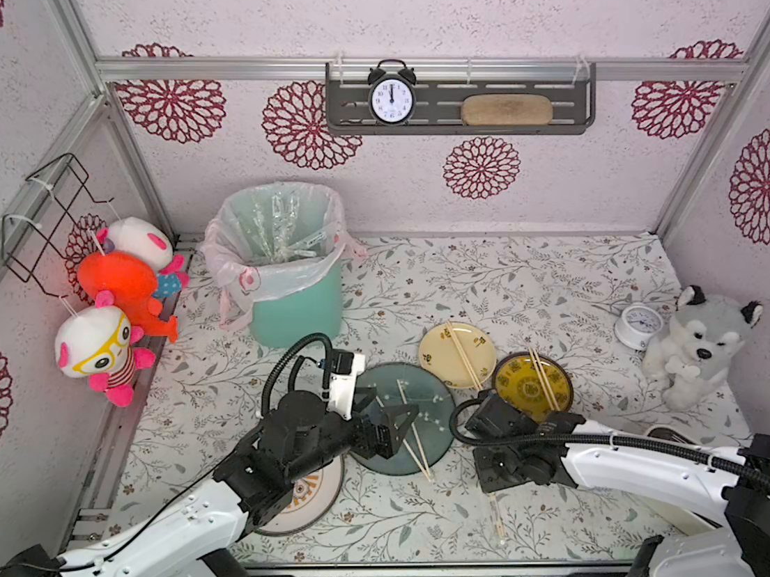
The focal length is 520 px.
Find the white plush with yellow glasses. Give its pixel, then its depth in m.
(97, 342), 0.817 m
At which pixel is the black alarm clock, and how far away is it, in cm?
(392, 83), 91.1 cm
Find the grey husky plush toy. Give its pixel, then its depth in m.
(702, 337), 0.849 m
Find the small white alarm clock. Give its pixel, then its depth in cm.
(637, 326), 102.9 cm
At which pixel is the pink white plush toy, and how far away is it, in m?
(127, 234), 0.956 m
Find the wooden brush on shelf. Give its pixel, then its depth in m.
(476, 111), 0.925 m
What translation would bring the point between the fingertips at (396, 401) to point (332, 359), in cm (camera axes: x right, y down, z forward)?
-8.6, -7.7, -9.2
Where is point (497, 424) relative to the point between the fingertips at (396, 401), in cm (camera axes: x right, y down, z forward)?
13.2, 0.6, -10.6
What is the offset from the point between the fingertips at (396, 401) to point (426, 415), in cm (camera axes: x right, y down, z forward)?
5.5, 6.0, 15.5
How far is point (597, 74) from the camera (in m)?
0.924
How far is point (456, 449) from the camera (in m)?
0.901
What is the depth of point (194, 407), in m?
0.963
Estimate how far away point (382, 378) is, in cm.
98.3
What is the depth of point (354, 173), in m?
1.150
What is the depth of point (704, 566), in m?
0.559
